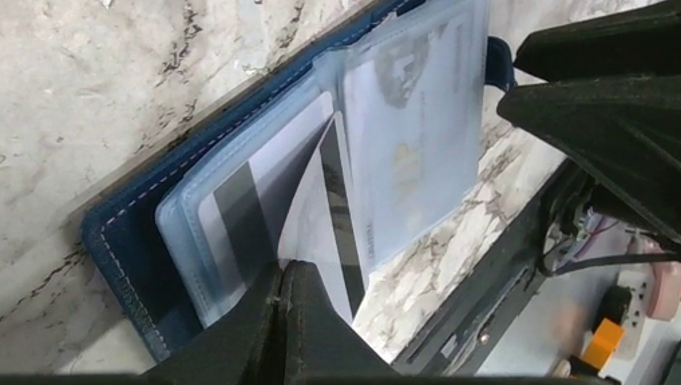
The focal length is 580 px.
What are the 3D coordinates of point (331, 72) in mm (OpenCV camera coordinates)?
(-3, -33, 160)

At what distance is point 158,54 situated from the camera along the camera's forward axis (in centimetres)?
12.3

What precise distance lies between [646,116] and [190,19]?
0.14 meters

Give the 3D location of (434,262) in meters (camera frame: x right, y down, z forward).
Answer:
(0.047, 0.035, 0.294)

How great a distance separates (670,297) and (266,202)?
2.857 feet

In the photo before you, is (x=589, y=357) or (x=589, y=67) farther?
(x=589, y=357)

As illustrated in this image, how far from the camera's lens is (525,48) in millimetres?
212

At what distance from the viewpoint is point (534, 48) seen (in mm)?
210

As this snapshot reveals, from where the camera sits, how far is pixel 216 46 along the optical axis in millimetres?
135

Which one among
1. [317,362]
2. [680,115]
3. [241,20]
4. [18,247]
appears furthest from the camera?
[680,115]

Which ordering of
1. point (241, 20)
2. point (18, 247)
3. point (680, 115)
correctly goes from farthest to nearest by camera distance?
point (680, 115) → point (241, 20) → point (18, 247)

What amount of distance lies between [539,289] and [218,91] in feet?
1.43

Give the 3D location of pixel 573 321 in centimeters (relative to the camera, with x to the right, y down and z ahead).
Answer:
(28.5, 15.9, 72.0)

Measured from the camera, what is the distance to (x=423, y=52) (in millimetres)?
181

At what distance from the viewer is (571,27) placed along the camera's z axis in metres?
0.20

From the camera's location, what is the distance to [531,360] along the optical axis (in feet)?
1.97

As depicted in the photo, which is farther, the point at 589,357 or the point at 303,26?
the point at 589,357

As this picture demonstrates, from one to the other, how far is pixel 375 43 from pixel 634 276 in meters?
0.85

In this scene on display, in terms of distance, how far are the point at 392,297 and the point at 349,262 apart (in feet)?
0.26

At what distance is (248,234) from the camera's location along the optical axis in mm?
147

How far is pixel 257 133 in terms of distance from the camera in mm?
140

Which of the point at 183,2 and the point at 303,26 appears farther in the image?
the point at 303,26

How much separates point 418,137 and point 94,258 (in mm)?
117
